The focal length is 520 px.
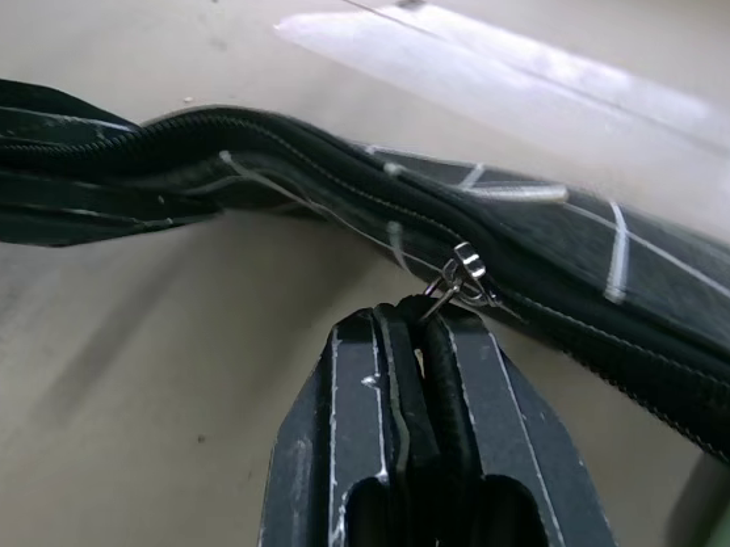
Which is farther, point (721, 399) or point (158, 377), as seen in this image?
point (158, 377)

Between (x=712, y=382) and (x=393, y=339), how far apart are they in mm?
47

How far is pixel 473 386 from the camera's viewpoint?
2.69 inches

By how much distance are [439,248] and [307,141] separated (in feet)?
0.103

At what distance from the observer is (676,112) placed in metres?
0.193

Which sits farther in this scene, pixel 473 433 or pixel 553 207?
pixel 553 207

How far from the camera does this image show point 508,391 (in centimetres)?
6.9

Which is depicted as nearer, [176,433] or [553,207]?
[553,207]

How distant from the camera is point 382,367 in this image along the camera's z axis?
72mm

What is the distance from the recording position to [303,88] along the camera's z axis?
21.7cm

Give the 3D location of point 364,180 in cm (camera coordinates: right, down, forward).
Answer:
(0.0, -1.7, 9.3)

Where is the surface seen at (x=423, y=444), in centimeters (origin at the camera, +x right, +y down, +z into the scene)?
(0.7, 2.1, 6.3)

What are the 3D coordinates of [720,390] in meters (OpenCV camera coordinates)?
(0.052, 0.017, 0.076)

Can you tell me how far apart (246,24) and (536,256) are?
21.1 cm

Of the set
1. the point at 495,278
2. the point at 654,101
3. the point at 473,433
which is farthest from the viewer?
the point at 654,101

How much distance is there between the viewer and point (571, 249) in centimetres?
8.7

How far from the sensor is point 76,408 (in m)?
0.156

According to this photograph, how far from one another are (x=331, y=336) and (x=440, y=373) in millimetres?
18

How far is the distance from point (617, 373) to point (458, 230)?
0.033 meters

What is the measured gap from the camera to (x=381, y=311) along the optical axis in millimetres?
87

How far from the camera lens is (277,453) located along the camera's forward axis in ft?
0.204

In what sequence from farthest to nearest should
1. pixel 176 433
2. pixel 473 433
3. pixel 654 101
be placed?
1. pixel 654 101
2. pixel 176 433
3. pixel 473 433

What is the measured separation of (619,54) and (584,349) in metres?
0.177
